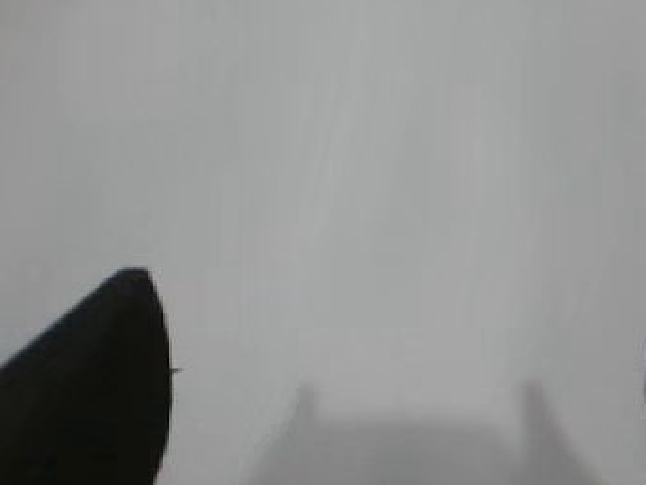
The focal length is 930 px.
From the camera, how far is pixel (203,243)? Round it. Reply in plain English. Answer: Looks like 0.33 meters.
Depth of pixel (105,161) from the viewer? Round it. Reply in plain English. Answer: The camera is 0.35 meters from pixel (105,161).
farther from camera: pixel (385,349) or pixel (535,67)? Reply in plain English. Answer: I'd go with pixel (535,67).
So how far away from us is pixel (368,347) in this picture? Round it. Reply in plain English. Answer: It's 0.31 meters away.
Can you tell how far pixel (251,228) is from the camera? Round it. Reply in plain English. Answer: It's 0.33 meters away.
In the actual world, pixel (601,360) is how far from pixel (535,67)? Round it. Reply in plain English. Answer: Just about 0.12 meters.
Length of the straight line joining pixel (385,349) and pixel (105,161)? Round it. Reply in plain English. Answer: I'd say 0.13 meters.
Pixel (368,347) to pixel (203,243), how far? Round it. Reply in plain English. Answer: Roughly 0.07 meters.
